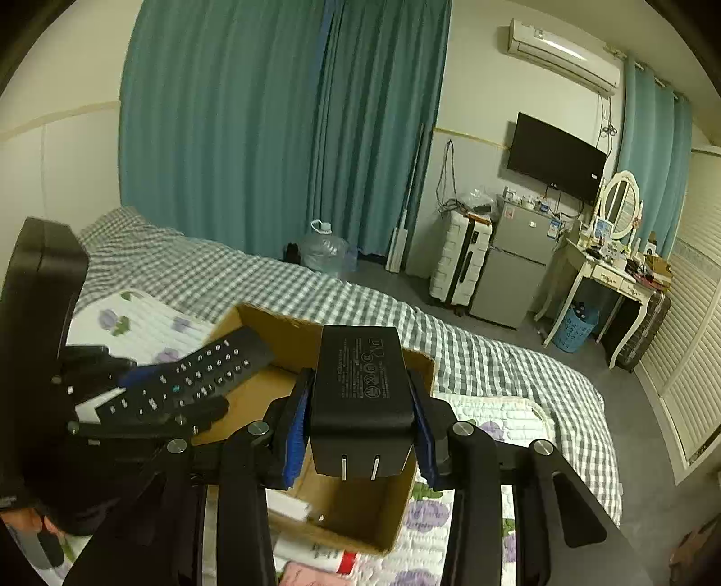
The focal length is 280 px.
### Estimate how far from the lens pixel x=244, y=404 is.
0.31 m

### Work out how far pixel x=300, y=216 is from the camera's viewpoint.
2.18 m

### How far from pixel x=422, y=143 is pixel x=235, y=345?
2.03 m

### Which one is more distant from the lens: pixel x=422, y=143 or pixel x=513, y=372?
pixel x=422, y=143

